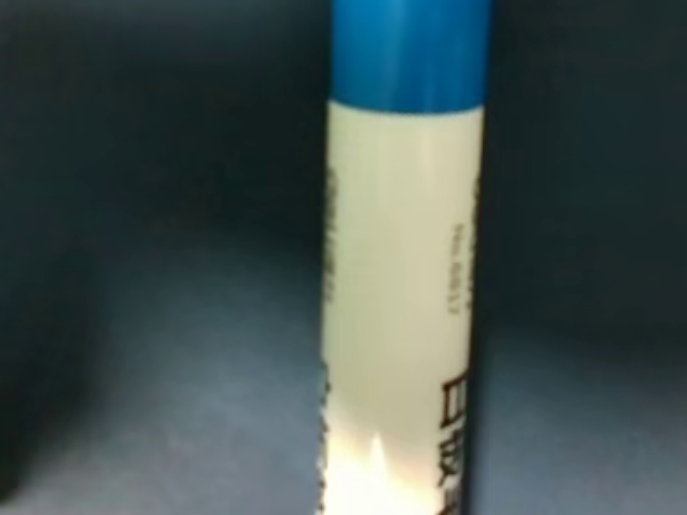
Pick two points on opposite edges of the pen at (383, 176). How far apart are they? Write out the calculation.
Physical size ≈ 1.6 cm
Edge pixels: (327, 175), (480, 179)
Size in pixels = √((480 − 327)² + (179 − 175)²) = 153 px
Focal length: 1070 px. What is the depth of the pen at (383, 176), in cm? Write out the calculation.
Distance = focal length × physical size / size in pixels = 1070 × 1.6 / 153 = 11.2 cm
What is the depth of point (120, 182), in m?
0.121
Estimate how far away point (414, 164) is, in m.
0.104
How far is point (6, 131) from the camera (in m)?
0.120
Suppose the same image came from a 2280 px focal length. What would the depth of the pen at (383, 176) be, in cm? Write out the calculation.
Distance = focal length × physical size / size in pixels = 2280 × 1.6 / 153 = 23.8 cm
